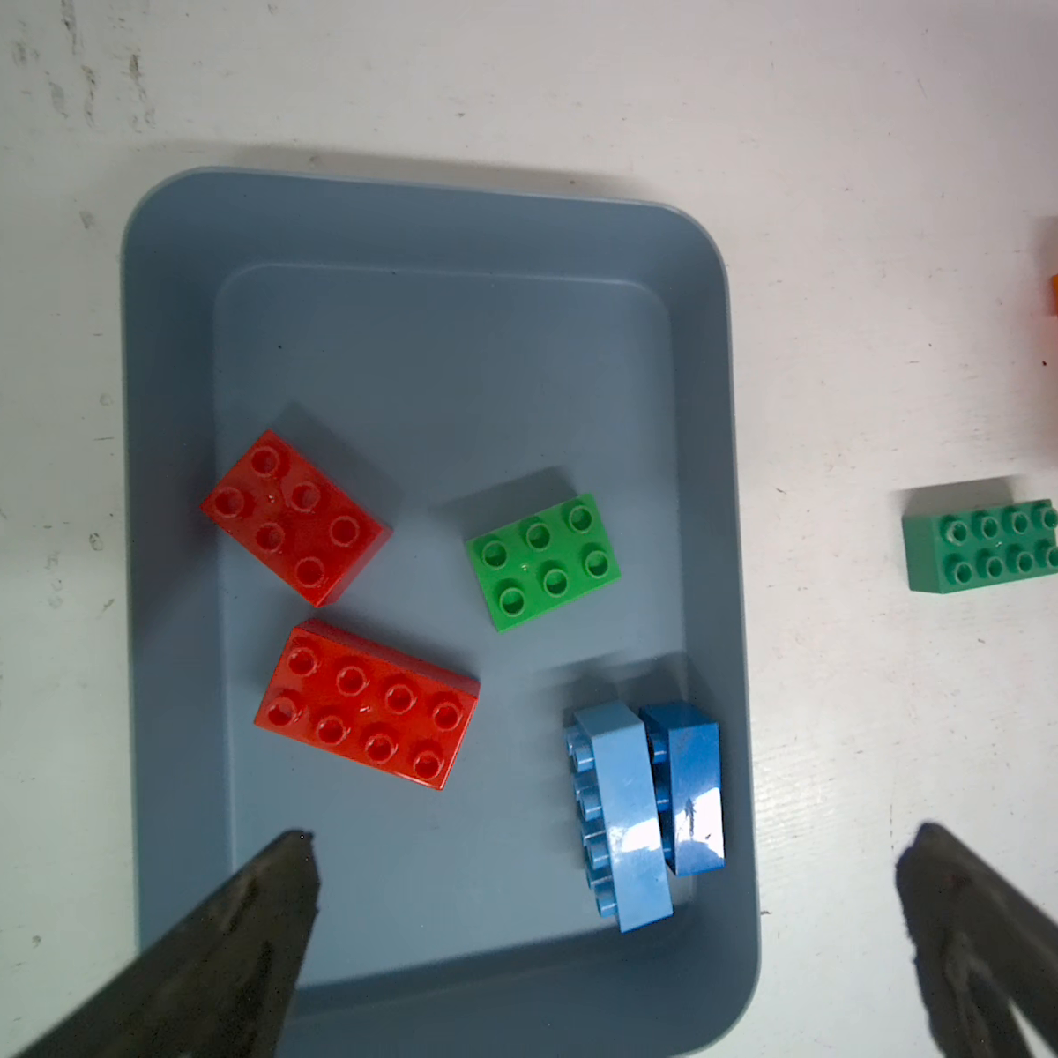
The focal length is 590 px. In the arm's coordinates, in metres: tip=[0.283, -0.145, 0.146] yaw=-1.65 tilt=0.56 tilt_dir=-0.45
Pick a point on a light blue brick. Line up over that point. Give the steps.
Light blue brick: pixel (603, 736)
Spot straight below the gripper: (536, 681)
Gap right in the image ~ 0.020 m
Gap up in the image ~ -0.012 m
Image right, in the arm's axes = (cos(yaw), sin(yaw)) = (cos(-1.65), sin(-1.65)) = (-0.079, -0.997)
Image up, in the arm's axes = (-sin(yaw), cos(yaw)) = (0.997, -0.079)
Move = gap right * image right + gap up * image up = 0.020 * (-0.079, -0.997) + (-0.012) * (0.997, -0.079) = (-0.014, -0.019) m
Goal = tip + move = (0.283, -0.145) + (-0.014, -0.019) = (0.269, -0.164) m
Distance to move = sqrt((-0.014)**2 + (-0.019)**2) = 0.024 m
Already lined up (within 0.02 m)? 0.024 >= 0.02, so no
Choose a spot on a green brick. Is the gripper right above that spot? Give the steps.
Green brick: pixel (545, 560)
Spot straight below the gripper: (536, 681)
Gap right in the image ~ 0.002 m
Gap up in the image ~ 0.043 m
Image right, in the arm's axes = (cos(yaw), sin(yaw)) = (cos(-1.65), sin(-1.65)) = (-0.079, -0.997)
Image up, in the arm's axes = (-sin(yaw), cos(yaw)) = (0.997, -0.079)
Move = gap right * image right + gap up * image up = 0.002 * (-0.079, -0.997) + 0.043 * (0.997, -0.079) = (0.043, -0.005) m
Goal = tip + move = (0.283, -0.145) + (0.043, -0.005) = (0.326, -0.150) m
Distance to move = sqrt(0.043**2 + (-0.005)**2) = 0.043 m
Lined up (within 0.02 m)? 0.043 >= 0.02, so no
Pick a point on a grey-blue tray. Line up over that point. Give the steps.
Grey-blue tray: pixel (480, 346)
Spot straight below the gripper: (536, 681)
Gap right in the image ~ -0.022 m
Gap up in the image ~ 0.120 m
Image right, in the arm's axes = (cos(yaw), sin(yaw)) = (cos(-1.65), sin(-1.65)) = (-0.079, -0.997)
Image up, in the arm's axes = (-sin(yaw), cos(yaw)) = (0.997, -0.079)
Move = gap right * image right + gap up * image up = -0.022 * (-0.079, -0.997) + 0.120 * (0.997, -0.079) = (0.121, 0.012) m
Goal = tip + move = (0.283, -0.145) + (0.121, 0.012) = (0.404, -0.133) m
Distance to move = sqrt(0.121**2 + 0.012**2) = 0.122 m
Already lined up (within 0.02 m)? 0.122 >= 0.02, so no
